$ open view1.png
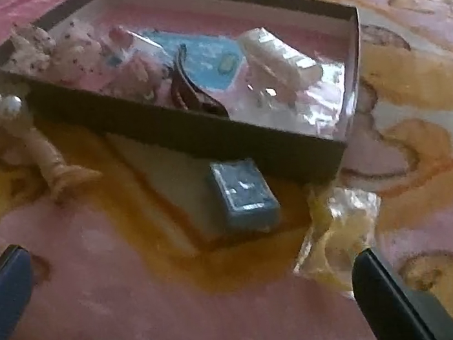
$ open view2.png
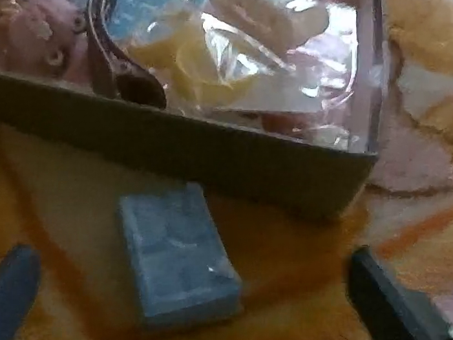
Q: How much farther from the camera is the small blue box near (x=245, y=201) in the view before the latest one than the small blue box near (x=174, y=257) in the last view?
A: 3.9 inches
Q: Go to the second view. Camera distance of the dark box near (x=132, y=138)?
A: 5.7 inches
